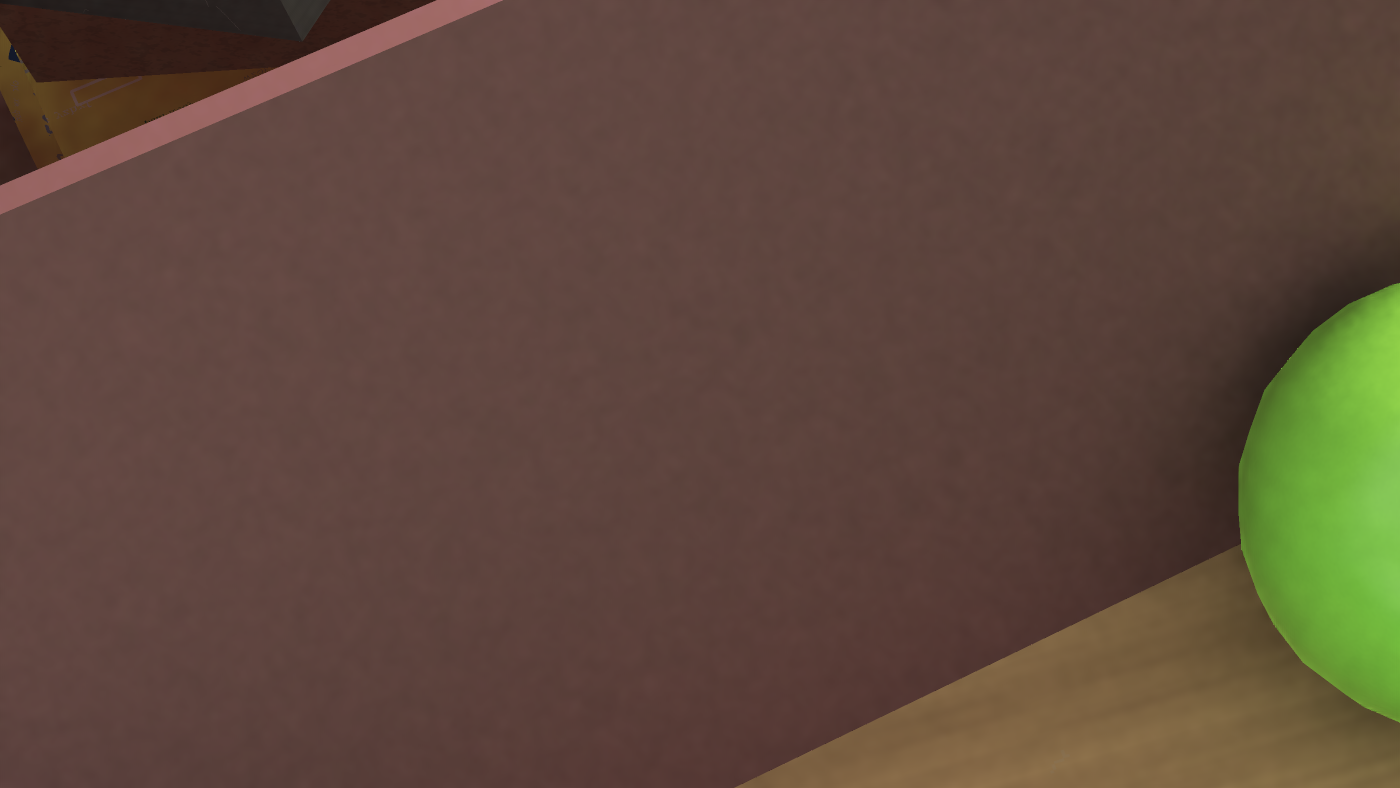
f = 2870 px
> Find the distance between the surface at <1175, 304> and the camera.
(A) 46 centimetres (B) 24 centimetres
(A) 46 centimetres
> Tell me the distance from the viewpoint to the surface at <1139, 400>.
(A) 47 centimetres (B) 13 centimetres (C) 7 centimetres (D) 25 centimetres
(A) 47 centimetres
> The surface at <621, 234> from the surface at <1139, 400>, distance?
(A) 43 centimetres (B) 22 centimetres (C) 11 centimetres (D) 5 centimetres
(C) 11 centimetres
